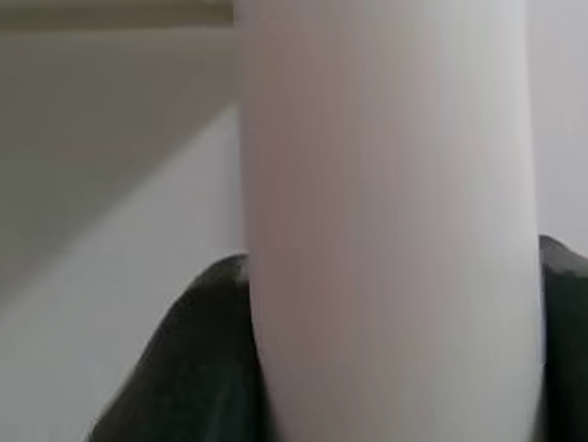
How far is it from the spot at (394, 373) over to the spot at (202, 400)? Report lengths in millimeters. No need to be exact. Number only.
16
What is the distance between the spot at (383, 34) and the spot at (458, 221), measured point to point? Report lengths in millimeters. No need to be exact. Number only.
17
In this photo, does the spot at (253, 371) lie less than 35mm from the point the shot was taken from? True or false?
False
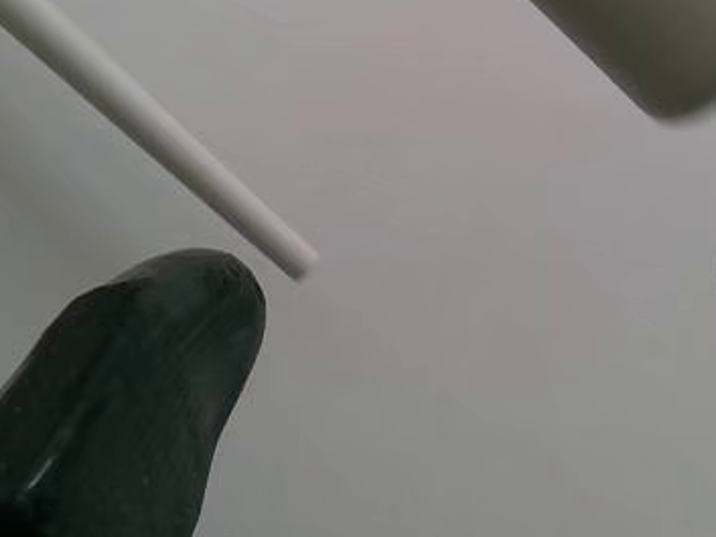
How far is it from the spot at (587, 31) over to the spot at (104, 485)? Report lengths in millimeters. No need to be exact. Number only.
89
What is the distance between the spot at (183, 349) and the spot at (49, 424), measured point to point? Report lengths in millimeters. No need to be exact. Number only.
17
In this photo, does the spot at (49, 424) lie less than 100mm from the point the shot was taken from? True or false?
True
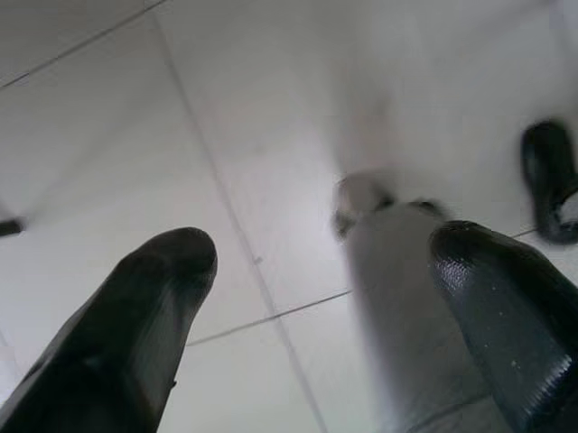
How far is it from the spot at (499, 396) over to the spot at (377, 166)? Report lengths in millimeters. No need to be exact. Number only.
512
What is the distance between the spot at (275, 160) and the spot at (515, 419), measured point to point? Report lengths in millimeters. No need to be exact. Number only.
526
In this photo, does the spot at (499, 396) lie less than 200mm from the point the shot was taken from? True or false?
True
